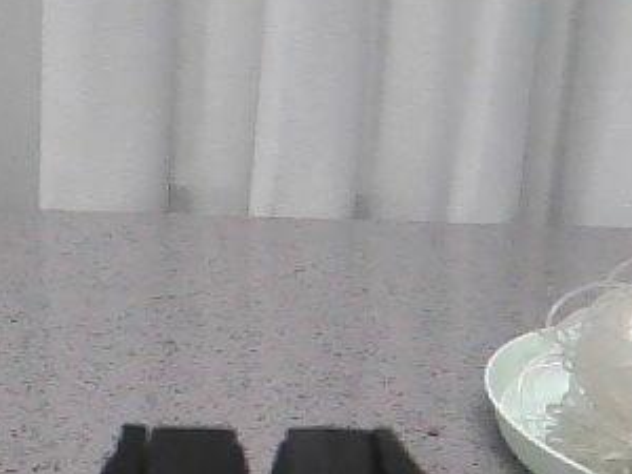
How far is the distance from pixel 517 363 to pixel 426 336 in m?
0.079

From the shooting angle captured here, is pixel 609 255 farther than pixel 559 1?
No

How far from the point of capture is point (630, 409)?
0.319 meters

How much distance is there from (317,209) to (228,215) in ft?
0.207

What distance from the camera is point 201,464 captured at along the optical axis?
0.103m

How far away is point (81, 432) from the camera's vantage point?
1.260 ft

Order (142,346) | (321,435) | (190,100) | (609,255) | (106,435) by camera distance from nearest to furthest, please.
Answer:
(321,435), (106,435), (142,346), (609,255), (190,100)

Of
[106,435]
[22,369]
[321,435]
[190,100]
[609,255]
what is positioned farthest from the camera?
[190,100]

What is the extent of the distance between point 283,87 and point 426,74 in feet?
0.344

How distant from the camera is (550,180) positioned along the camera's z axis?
77.2 cm

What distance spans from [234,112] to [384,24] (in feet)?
0.396

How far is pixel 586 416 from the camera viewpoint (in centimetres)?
33.9

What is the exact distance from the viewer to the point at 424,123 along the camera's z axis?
739 millimetres

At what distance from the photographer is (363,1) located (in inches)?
27.85

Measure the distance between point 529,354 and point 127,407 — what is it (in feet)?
0.558

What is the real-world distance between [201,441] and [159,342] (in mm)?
378

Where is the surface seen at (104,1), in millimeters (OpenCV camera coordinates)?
(-138, -154, 673)

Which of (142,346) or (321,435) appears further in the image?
(142,346)

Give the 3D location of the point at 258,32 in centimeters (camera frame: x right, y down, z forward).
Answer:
(-4.0, -13.9, 70.6)

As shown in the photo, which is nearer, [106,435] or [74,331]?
[106,435]

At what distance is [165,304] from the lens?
53.5 centimetres

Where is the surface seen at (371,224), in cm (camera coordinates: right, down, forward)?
(3.9, -0.9, 73.1)

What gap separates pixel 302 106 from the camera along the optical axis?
707mm
